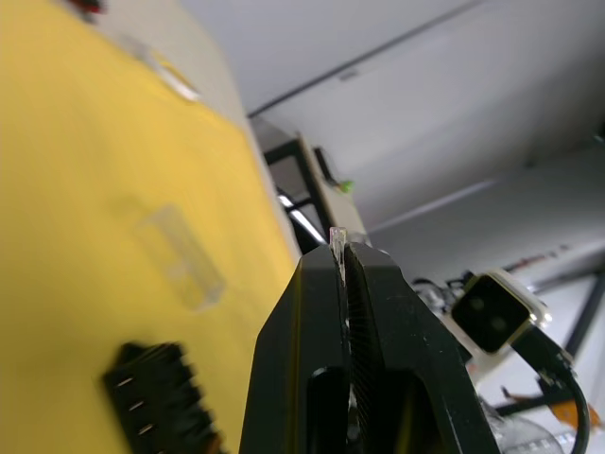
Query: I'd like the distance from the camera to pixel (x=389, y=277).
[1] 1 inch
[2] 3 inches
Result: 2
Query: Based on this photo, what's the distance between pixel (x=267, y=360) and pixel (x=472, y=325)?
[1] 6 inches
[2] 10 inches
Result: 2
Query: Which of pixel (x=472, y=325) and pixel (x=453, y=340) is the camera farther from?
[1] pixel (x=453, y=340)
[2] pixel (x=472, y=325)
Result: 2
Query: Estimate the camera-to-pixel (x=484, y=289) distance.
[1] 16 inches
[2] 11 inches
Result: 2
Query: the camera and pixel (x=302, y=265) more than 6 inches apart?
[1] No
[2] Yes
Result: 1
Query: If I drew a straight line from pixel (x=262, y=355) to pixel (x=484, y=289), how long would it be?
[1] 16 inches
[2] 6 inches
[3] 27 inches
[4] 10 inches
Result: 4
